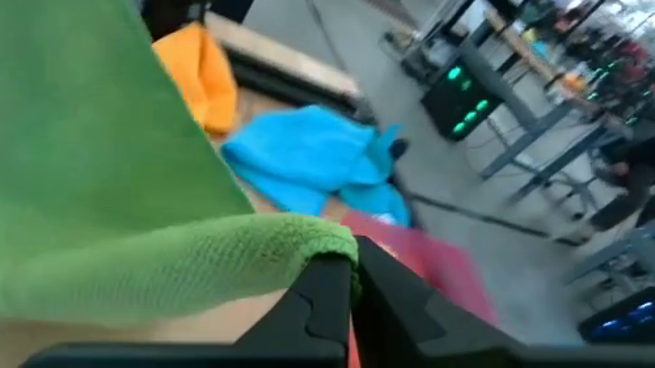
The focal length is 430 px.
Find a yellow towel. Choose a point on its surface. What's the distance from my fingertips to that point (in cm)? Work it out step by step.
Where the fingertips would meet: at (344, 260), depth: about 10.9 cm
Yellow towel: at (189, 51), depth: about 49.1 cm
Ahead = object depth - fingertip depth = 49.1 - 10.9 = 38.2 cm
Right of the fingertips: about -14.2 cm
Down from the fingertips: about -17.7 cm
Total distance = sqrt(ahead^2 + right^2 + down^2) = sqrt(38.2^2 + (-14.2)^2 + (-17.7)^2) = 44.4 cm
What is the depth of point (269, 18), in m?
2.986
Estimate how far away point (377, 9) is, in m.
4.721
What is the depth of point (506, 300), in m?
2.328
